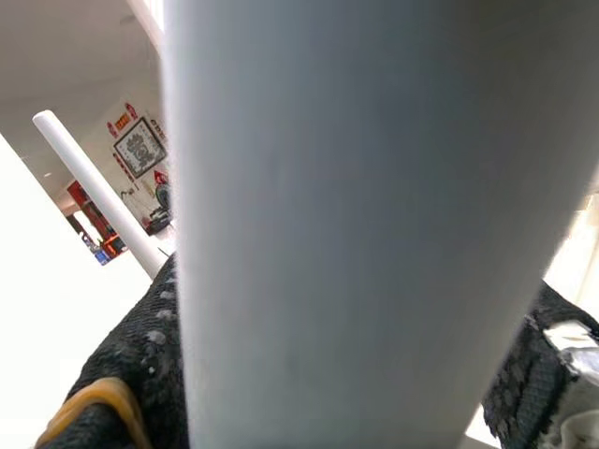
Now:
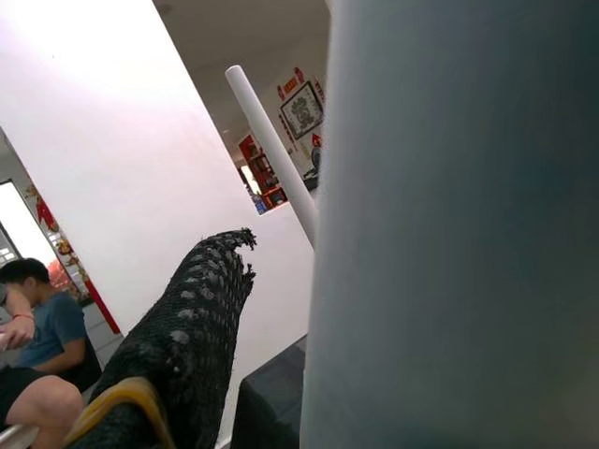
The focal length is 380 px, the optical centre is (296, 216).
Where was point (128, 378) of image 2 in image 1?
on the gripper
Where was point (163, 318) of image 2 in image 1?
on the gripper
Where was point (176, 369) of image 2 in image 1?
on the gripper
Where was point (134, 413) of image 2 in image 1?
on the gripper
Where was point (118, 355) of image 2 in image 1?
on the gripper
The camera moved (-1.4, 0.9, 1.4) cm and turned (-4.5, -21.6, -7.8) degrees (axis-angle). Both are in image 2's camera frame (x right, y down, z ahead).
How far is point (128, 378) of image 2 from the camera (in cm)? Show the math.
Match in image 1: it moves with the camera, so can't triangulate
Estimated depth ≈ 6.3 cm
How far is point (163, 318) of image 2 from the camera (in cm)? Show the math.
Match in image 1: it moves with the camera, so can't triangulate
Estimated depth ≈ 6.9 cm
